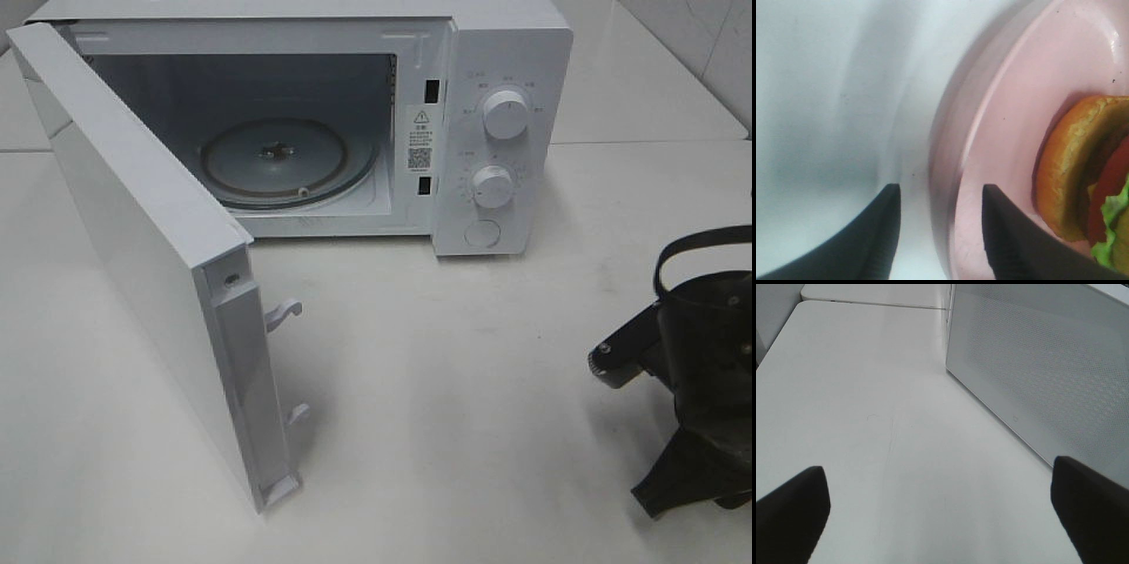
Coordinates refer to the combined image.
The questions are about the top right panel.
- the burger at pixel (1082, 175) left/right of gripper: right
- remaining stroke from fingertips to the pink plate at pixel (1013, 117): 6.1 centimeters
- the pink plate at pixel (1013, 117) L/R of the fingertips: right
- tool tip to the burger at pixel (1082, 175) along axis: 5.5 centimeters
